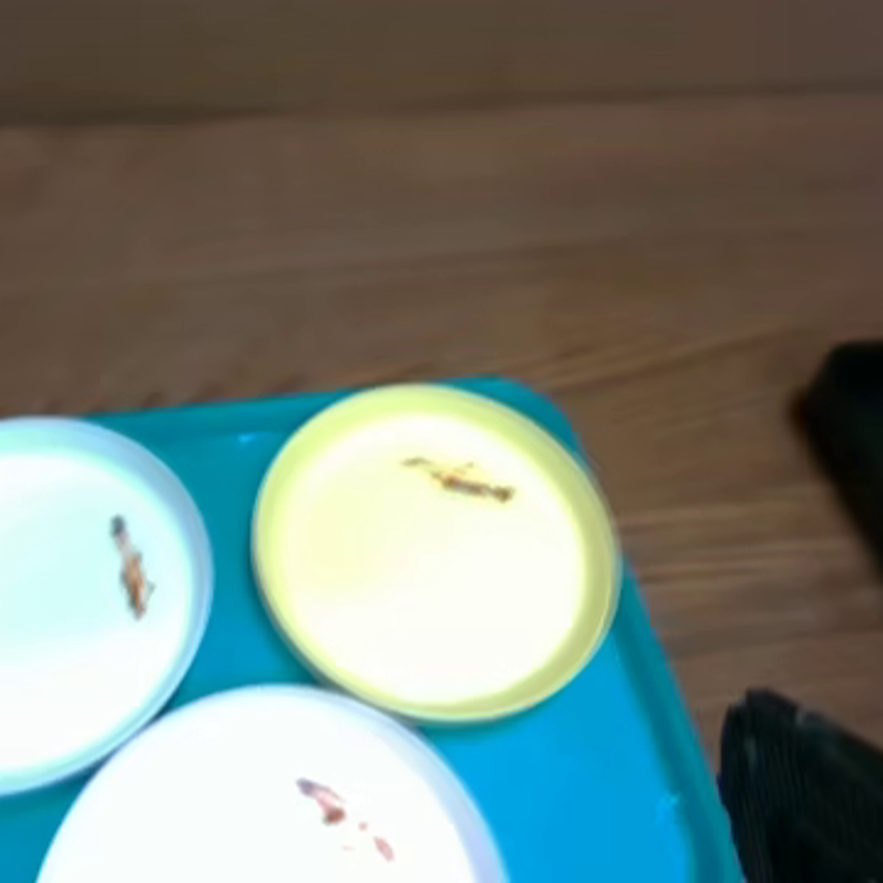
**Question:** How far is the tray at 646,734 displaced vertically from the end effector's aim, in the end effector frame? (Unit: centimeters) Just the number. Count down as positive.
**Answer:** 22.4

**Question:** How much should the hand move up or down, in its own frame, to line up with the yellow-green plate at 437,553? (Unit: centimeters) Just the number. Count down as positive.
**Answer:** 16.7

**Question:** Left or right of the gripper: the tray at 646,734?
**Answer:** right

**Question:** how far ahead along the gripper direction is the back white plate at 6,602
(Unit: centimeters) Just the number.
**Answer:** 24.4

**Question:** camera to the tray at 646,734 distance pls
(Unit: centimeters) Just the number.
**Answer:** 38.5

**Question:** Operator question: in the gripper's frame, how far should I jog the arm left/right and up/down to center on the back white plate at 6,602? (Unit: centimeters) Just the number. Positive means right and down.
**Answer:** [-16.2, 16.8]

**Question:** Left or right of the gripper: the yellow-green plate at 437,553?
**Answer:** right

